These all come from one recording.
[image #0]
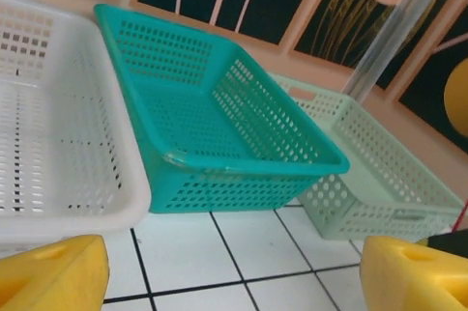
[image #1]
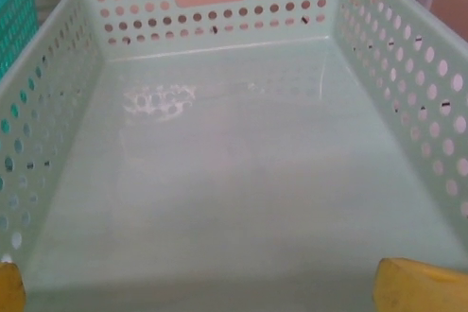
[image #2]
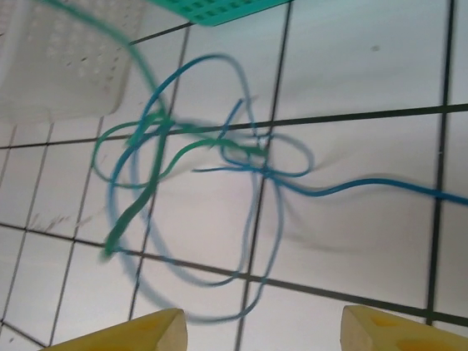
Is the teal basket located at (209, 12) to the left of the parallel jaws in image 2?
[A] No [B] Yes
[B] Yes
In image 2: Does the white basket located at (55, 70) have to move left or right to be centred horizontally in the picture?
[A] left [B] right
[B] right
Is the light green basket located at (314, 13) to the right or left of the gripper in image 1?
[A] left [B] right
[B] right
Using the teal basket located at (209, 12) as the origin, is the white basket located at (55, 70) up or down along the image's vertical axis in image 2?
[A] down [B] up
[A] down
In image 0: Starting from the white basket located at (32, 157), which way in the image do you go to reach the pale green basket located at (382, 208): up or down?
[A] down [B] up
[A] down
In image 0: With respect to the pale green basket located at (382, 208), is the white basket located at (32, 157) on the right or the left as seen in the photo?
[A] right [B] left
[B] left
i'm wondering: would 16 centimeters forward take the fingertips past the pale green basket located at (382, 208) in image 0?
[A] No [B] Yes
[A] No
